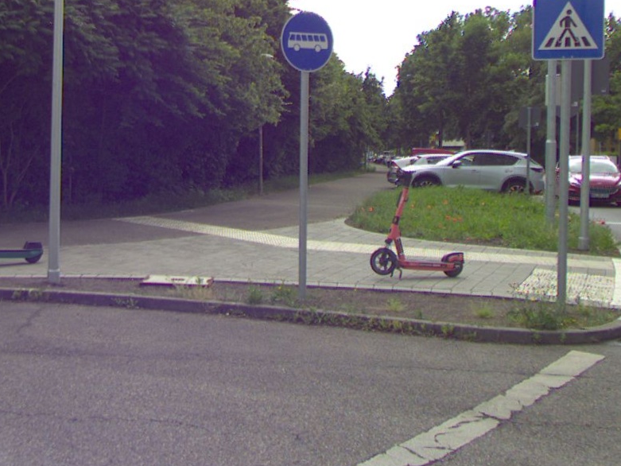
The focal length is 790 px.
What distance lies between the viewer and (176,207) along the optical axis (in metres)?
17.0

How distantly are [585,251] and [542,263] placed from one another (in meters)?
2.13

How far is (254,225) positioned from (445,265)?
4.99 m

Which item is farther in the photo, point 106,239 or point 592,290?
point 106,239

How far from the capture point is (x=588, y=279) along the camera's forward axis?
407 inches

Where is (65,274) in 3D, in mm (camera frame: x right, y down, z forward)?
(-2916, 510, 9225)

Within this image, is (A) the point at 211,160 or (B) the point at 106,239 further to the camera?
(A) the point at 211,160

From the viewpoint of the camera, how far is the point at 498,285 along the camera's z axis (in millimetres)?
9315

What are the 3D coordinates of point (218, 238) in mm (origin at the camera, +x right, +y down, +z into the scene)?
(-1455, 94, 12504)

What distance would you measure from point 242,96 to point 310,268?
8493 mm

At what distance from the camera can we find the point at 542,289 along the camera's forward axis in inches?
363

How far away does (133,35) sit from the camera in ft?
49.5

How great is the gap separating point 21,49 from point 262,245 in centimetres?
525

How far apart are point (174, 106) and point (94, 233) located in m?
4.28

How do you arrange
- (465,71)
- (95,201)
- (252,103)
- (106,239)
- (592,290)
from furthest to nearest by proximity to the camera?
(465,71) > (252,103) > (95,201) > (106,239) > (592,290)

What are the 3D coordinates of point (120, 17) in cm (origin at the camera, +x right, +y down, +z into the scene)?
(-369, -407, 1495)

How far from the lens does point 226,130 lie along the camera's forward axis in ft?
73.2

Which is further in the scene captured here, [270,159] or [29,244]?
[270,159]

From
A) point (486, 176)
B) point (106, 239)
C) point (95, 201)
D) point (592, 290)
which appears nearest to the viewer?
point (592, 290)

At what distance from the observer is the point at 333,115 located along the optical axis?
39283mm

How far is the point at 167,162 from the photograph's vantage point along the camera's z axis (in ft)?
64.4

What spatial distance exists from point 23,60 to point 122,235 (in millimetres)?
3713

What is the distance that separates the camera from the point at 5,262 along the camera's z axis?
9.95 meters
